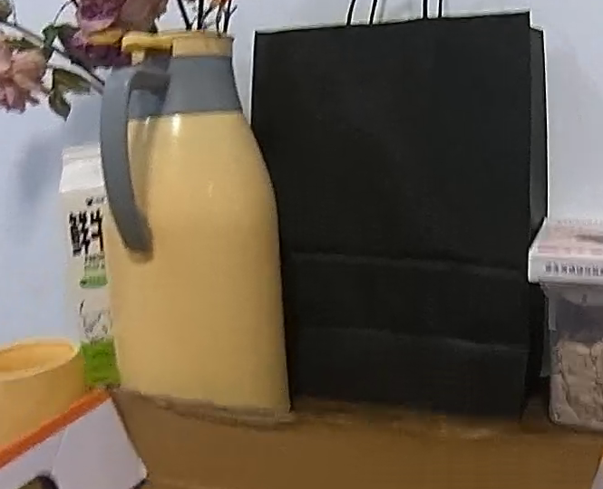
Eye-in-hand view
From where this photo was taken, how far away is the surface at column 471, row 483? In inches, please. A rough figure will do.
about 14 inches
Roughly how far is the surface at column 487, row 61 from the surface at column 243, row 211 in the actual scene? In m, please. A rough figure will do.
about 0.21 metres
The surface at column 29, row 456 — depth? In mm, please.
about 361 millimetres
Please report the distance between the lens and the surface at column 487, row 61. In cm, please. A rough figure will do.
about 49 centimetres
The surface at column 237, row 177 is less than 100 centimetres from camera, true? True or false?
true
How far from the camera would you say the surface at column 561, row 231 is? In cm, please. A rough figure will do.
about 52 centimetres
